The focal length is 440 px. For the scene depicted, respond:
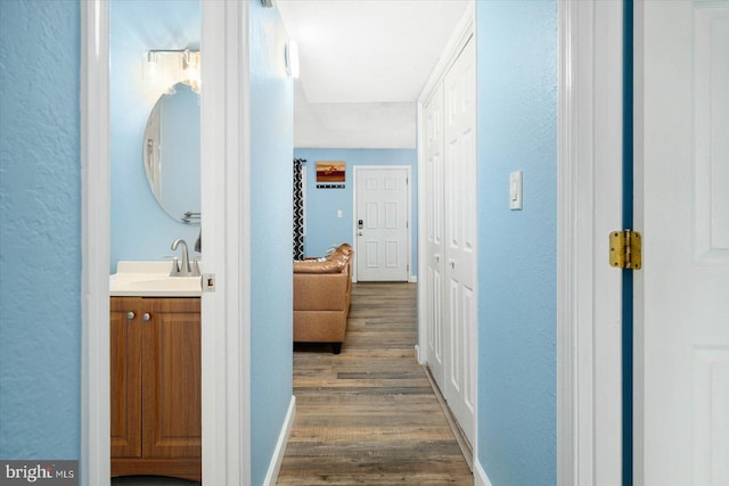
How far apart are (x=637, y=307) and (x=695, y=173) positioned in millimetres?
310

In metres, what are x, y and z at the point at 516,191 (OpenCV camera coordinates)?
(0.48, -0.16, 1.40)

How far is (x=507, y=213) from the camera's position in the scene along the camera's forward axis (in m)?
1.51

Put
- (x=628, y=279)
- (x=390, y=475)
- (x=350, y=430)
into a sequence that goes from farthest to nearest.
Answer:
(x=350, y=430) > (x=390, y=475) > (x=628, y=279)

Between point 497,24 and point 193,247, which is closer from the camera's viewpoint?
point 497,24

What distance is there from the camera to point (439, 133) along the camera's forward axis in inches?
115

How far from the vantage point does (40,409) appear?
1.75 feet

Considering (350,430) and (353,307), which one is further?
(353,307)

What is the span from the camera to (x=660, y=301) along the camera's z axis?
3.10ft

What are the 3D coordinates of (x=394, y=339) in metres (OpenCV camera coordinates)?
(0.29, 0.94, 4.27)

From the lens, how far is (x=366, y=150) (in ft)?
26.3

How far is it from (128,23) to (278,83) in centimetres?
92

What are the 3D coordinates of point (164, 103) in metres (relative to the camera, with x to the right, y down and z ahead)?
(-1.10, -0.77, 2.43)

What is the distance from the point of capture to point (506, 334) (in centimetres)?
152

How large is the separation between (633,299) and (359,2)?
75.2 inches

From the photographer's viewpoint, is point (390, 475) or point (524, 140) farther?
point (390, 475)

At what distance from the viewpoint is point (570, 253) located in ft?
3.40

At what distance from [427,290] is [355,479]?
1760 millimetres

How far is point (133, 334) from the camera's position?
1770 millimetres

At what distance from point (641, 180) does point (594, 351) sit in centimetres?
39

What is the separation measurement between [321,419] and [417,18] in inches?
90.2

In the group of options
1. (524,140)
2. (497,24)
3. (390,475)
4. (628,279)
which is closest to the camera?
(628,279)

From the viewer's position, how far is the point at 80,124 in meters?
0.57
